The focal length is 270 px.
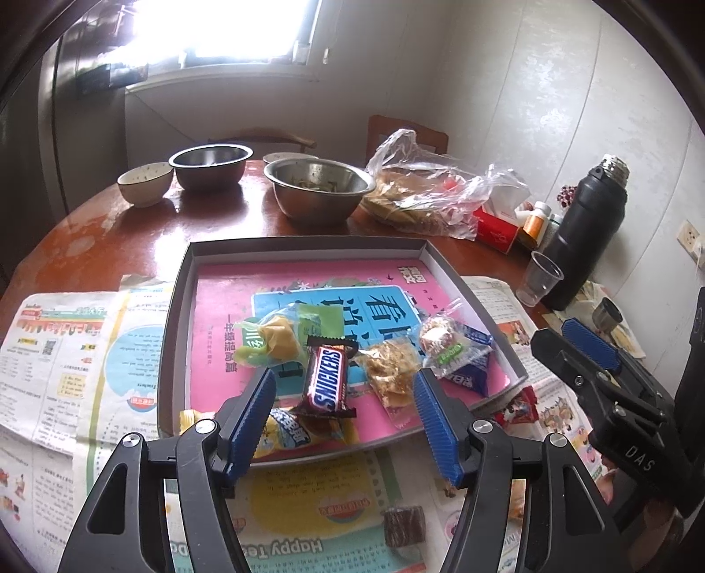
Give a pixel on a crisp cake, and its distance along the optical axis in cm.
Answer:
[392,370], 19.9 cm

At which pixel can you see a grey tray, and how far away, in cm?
(174, 309), 19.8 cm

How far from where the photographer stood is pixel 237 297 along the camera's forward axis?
0.252 m

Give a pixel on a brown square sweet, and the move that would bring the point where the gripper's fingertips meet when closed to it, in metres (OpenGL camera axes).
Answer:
(403, 525), offset (0.036, -0.107, 0.003)

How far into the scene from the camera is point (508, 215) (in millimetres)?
452

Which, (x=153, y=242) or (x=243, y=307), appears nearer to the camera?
(x=243, y=307)

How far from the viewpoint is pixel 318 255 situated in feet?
1.043

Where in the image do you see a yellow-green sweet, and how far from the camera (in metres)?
(278, 337), 0.195 metres

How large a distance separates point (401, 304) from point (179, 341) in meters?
0.225

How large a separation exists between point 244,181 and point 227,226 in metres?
0.190

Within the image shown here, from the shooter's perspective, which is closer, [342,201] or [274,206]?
[342,201]

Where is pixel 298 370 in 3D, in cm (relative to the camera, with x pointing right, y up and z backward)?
(-3.9, -5.5, -21.1)

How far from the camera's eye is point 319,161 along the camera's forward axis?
0.433 m

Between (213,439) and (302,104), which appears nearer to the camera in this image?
(213,439)

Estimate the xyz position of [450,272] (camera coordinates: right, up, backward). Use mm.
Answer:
(128, 37, -321)

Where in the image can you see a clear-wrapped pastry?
(439, 340)

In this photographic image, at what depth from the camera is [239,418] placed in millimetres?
79

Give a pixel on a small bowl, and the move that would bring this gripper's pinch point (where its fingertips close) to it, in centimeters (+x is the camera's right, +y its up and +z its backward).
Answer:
(146,182), offset (-32.5, 22.8, -18.8)

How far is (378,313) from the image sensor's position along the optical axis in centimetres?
27.9

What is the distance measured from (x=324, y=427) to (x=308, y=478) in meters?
0.045

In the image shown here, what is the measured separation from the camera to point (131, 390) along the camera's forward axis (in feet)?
0.538

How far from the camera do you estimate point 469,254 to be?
1.459 feet

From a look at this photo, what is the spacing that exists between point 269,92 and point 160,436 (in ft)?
4.368
